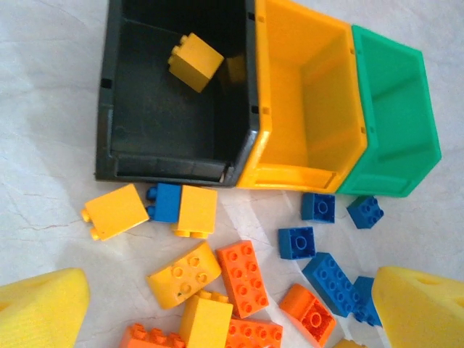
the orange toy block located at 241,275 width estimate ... 3cm
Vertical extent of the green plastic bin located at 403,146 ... 8cm
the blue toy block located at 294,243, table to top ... 2cm
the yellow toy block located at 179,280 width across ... 3cm
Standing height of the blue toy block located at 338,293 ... 2cm
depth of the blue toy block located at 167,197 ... 24cm
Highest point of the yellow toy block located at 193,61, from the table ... 4cm
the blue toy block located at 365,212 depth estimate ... 34cm
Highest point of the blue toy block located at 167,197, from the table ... 3cm
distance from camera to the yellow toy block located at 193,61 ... 27cm
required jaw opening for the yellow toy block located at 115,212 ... 4cm
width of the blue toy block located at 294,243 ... 4cm
